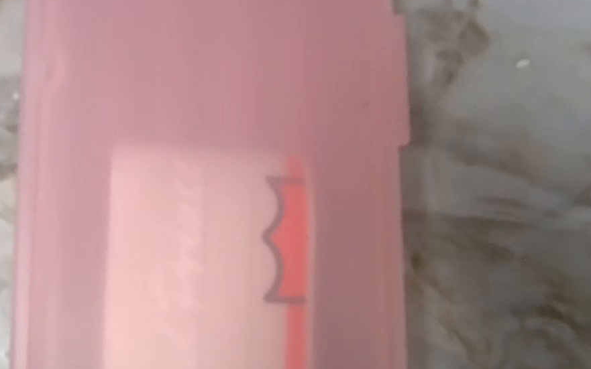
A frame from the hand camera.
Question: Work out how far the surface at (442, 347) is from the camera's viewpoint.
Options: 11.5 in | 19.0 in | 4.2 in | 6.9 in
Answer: 4.2 in

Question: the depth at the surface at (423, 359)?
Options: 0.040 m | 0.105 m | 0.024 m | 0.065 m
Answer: 0.105 m

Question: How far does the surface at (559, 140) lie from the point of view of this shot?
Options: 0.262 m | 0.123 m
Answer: 0.123 m

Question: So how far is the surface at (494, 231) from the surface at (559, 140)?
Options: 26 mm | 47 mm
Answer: 26 mm

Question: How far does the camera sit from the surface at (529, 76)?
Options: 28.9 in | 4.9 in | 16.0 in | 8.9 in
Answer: 4.9 in

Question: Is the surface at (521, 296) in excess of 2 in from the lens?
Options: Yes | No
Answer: Yes

